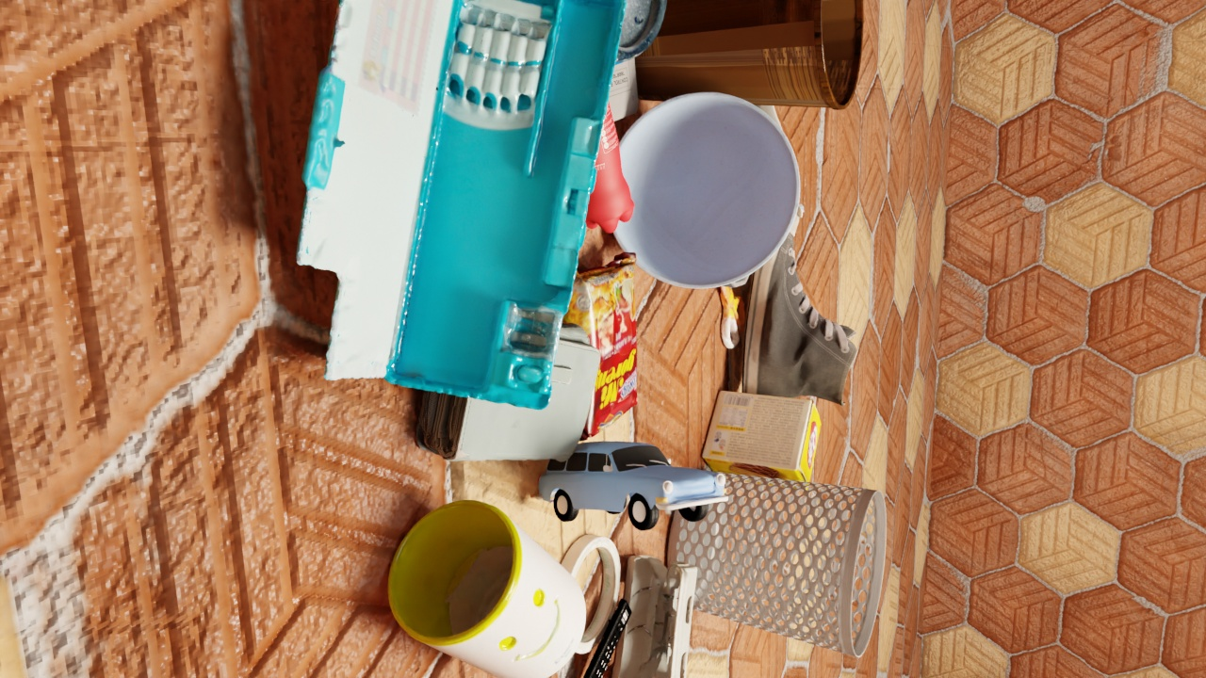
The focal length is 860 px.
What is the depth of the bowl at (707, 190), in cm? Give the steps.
Edge pixels: (705, 92), (705, 289)
Actual size ~ 16.0 cm
Size in the image = 289 - 92 = 197 px
Depth = focal length * actual size / size in the image = 860 * 16.0 / 197 = 69.8 cm
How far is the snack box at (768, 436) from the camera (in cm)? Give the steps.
Edge pixels: (708, 429), (817, 442)
Actual size ~ 11.8 cm
Size in the image = sqrt((817 - 708)**2 + (442 - 429)**2) = 110 px
Depth = focal length * actual size / size in the image = 860 * 11.8 / 110 = 92.3 cm
